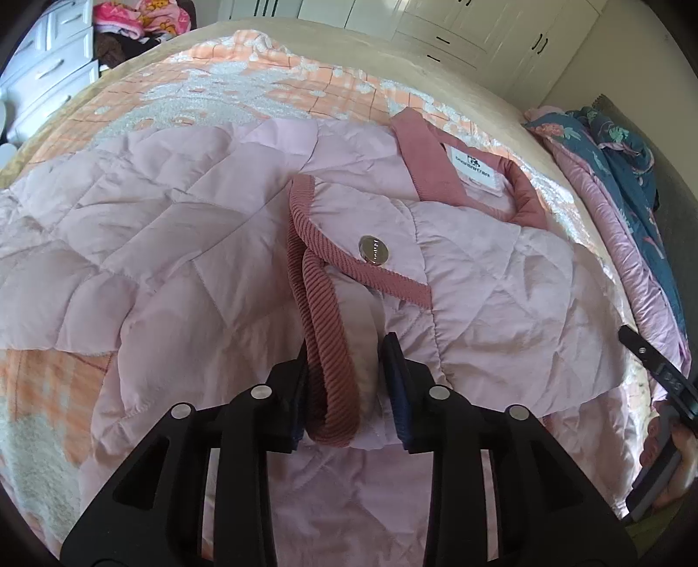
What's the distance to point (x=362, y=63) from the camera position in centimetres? 51.2
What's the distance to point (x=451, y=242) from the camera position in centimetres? 15.5
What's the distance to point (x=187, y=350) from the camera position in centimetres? 10.0
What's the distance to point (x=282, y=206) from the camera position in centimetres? 15.8
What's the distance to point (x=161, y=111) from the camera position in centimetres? 20.6
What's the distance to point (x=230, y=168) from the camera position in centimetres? 15.9
